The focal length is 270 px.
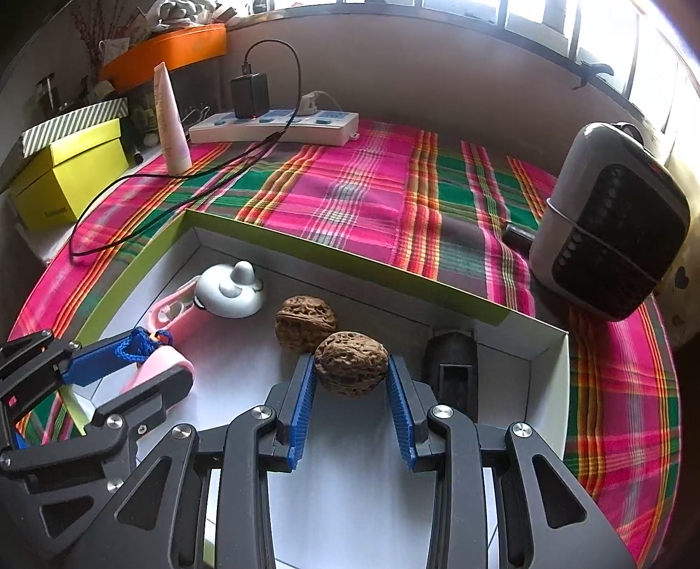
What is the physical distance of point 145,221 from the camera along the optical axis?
0.202 metres

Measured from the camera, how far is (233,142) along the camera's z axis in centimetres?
30.7

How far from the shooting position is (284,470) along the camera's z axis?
6.5 cm

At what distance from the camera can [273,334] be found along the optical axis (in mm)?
139

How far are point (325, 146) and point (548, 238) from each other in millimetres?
254

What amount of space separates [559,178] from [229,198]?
262 millimetres

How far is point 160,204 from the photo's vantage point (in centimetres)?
21.9

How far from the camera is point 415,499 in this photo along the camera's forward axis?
0.299ft

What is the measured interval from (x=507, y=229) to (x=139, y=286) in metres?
0.278

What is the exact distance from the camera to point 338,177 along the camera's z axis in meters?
0.239

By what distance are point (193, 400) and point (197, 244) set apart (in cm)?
11.2

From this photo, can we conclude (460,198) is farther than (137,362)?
Yes

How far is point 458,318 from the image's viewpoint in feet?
0.417

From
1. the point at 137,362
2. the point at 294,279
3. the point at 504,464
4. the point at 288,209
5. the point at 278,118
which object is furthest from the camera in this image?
the point at 278,118

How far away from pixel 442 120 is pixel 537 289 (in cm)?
35.9

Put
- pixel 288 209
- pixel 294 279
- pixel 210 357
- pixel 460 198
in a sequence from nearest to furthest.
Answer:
pixel 210 357 → pixel 294 279 → pixel 288 209 → pixel 460 198

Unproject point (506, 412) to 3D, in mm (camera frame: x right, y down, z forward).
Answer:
(83, 62, 113)

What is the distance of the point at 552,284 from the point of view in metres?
0.150

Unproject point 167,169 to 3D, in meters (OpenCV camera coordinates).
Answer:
(-0.223, -0.154, 0.251)

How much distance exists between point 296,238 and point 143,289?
4.24 inches

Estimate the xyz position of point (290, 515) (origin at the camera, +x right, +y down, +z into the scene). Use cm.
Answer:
(-2.5, 9.7, 8.6)

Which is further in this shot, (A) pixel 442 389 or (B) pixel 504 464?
(A) pixel 442 389

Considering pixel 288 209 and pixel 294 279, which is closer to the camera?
pixel 294 279
